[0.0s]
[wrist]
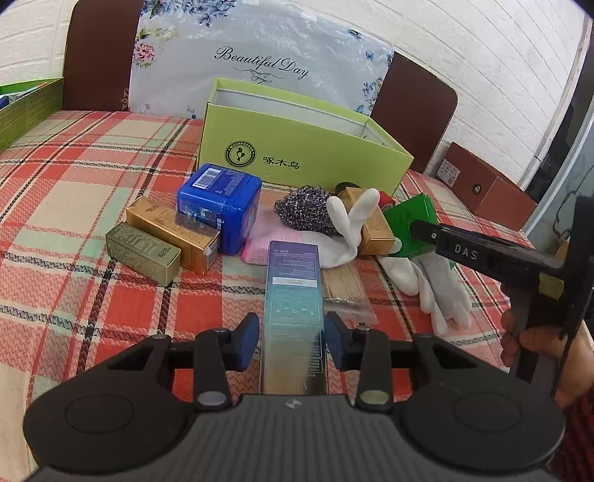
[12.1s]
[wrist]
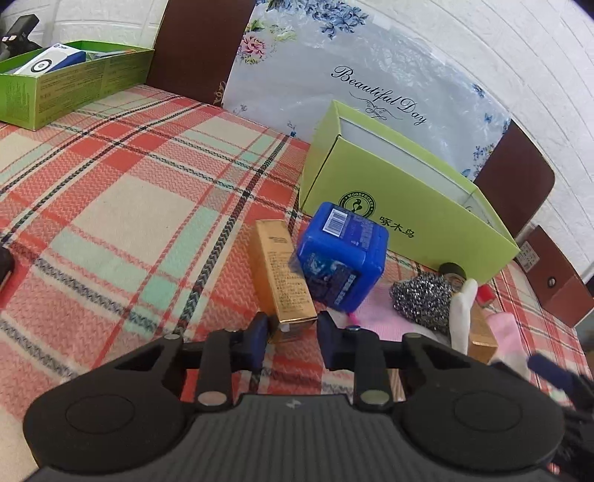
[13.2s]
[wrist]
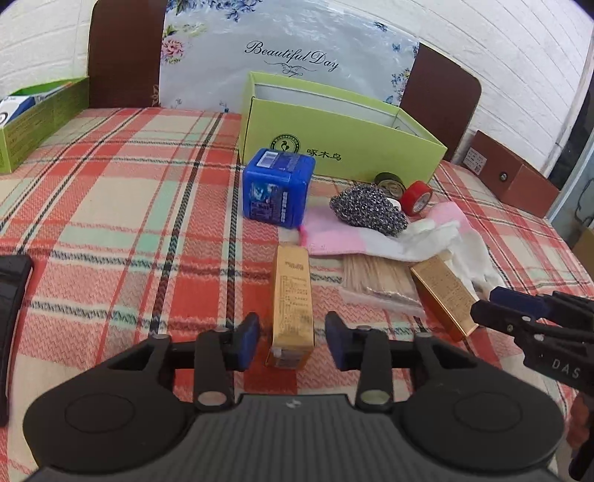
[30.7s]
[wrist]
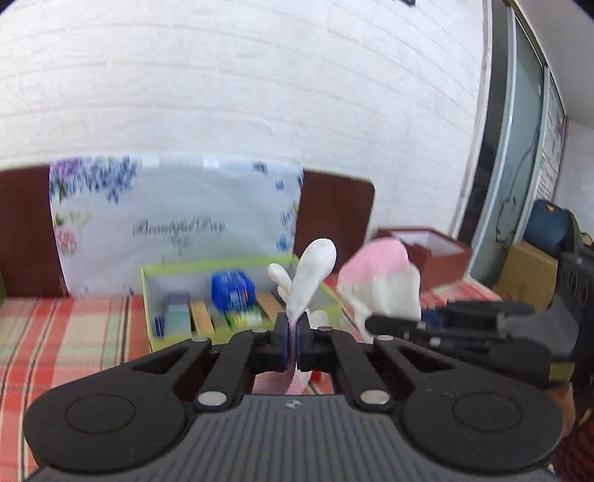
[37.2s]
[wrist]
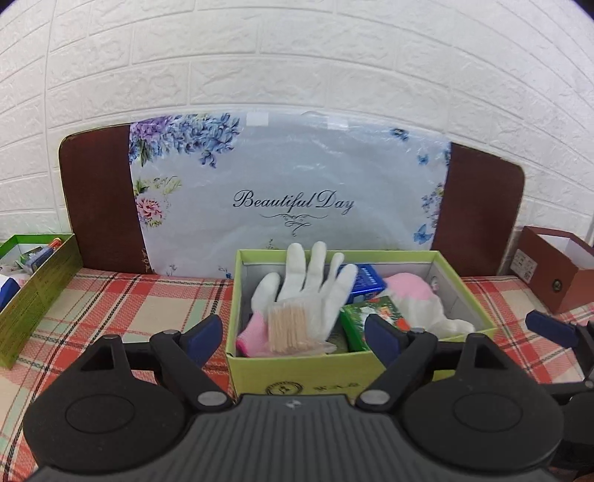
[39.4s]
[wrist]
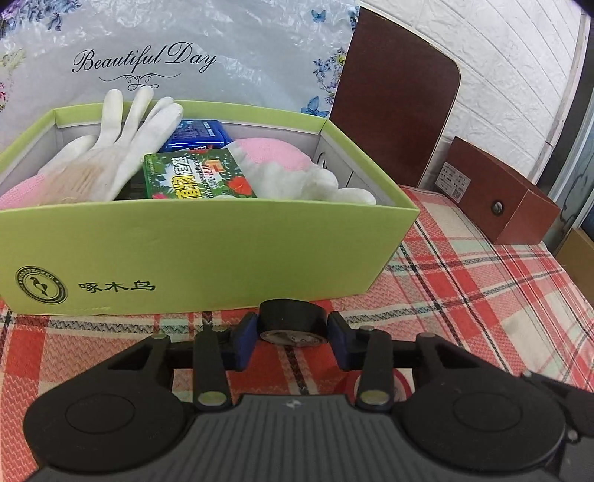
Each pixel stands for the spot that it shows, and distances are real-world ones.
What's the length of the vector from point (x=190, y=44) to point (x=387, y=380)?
Roughly 328 mm.
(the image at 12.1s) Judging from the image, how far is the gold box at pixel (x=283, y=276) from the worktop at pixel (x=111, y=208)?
Roughly 145 mm.
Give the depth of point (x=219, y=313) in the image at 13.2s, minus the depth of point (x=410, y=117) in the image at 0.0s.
-344 mm.
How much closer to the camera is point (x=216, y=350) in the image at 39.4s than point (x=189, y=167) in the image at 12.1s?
170 mm.
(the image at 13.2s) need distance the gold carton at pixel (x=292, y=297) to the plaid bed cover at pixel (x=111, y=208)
Roughly 197 mm.
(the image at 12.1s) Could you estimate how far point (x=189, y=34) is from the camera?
Roughly 336 mm.
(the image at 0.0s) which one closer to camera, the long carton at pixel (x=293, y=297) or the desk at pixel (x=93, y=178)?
The long carton.
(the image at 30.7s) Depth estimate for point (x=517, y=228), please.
Roughly 1343 mm.
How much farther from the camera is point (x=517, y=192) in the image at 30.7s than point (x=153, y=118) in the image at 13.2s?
788 mm.
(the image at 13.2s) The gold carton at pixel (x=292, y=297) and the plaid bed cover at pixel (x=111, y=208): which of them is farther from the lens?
The plaid bed cover.
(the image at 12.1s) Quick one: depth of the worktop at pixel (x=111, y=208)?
Roughly 180 mm.
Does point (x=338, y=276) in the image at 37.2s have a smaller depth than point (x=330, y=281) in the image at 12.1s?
No.
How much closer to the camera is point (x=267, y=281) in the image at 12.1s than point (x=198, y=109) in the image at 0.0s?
288 mm.
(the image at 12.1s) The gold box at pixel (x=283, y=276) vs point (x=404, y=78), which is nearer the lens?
The gold box at pixel (x=283, y=276).
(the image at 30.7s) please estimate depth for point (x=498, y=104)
Roughly 792 mm.
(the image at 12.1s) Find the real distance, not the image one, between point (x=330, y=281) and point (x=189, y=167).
Roughly 180 mm.
